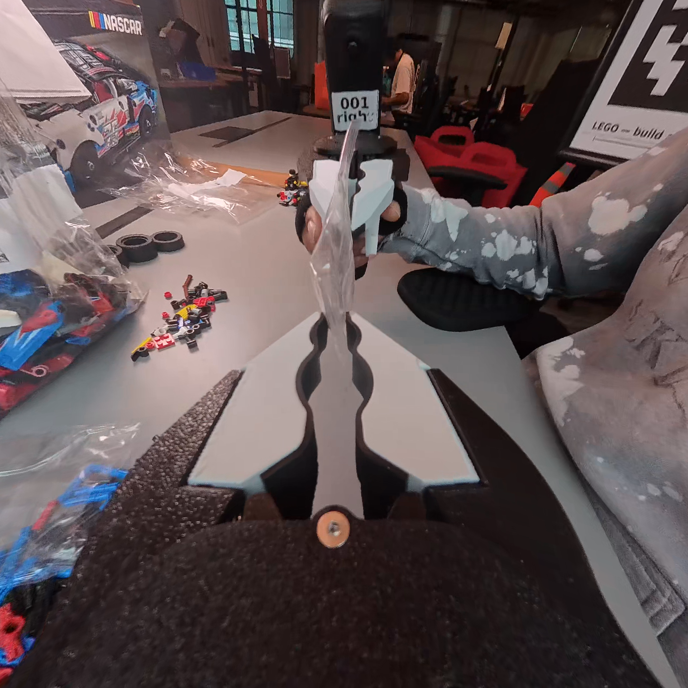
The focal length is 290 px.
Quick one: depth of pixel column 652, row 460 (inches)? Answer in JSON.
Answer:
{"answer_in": 7}
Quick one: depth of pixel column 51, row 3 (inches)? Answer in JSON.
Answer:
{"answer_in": 15}
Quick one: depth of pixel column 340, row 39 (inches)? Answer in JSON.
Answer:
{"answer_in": 8}
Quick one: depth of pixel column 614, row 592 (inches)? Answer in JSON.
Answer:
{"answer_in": 7}
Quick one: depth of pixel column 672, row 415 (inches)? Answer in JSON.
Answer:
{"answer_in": 7}
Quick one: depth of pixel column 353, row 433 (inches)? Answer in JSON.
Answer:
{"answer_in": 9}
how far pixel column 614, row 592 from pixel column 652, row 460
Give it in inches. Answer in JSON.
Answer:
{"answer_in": 3}
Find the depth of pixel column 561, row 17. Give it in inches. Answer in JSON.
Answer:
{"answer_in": 169}
